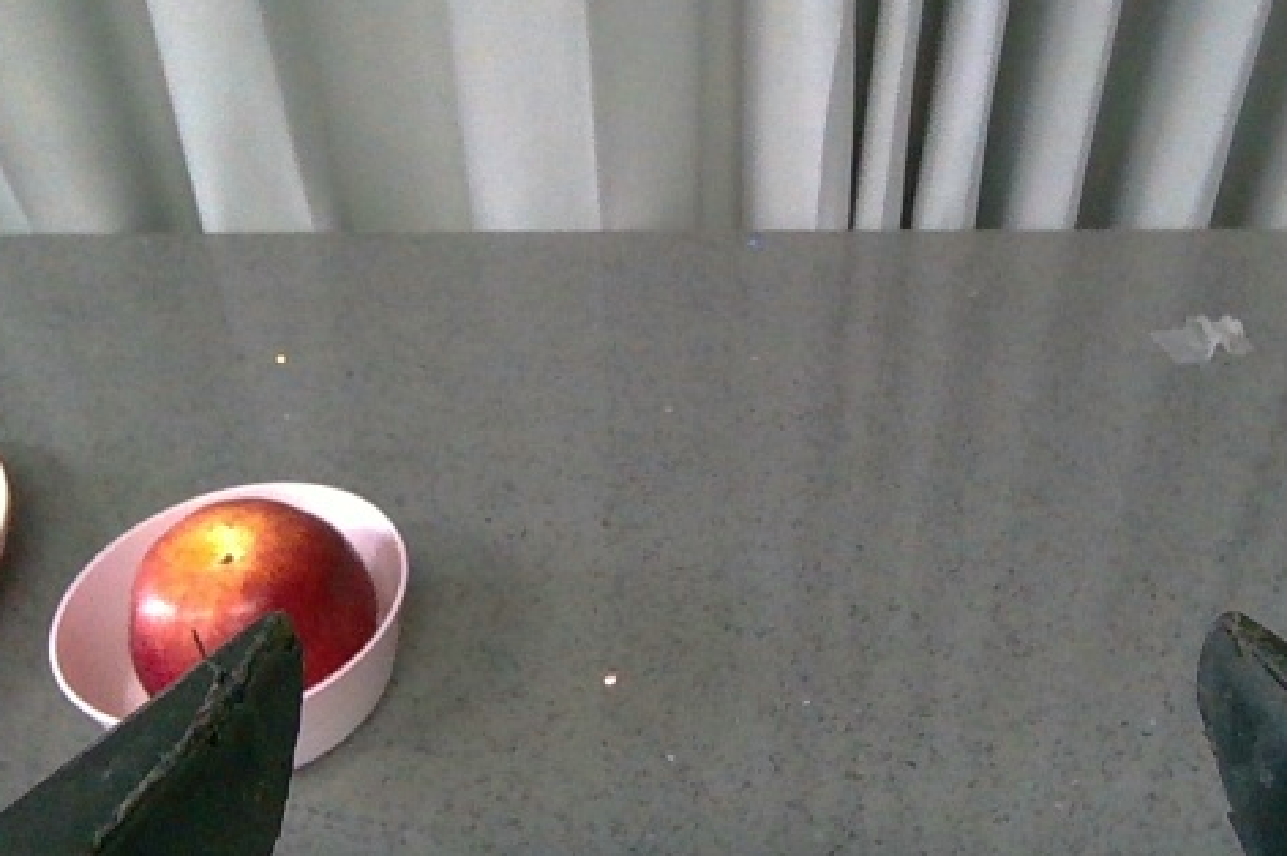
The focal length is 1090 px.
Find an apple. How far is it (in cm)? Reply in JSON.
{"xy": [238, 562], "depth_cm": 34.2}
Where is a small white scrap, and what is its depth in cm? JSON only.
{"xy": [1190, 344], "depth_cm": 59.9}
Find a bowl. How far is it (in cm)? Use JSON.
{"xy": [88, 639], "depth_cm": 37.6}
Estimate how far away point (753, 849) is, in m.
0.34
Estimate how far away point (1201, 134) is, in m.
0.67
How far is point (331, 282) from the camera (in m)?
0.67
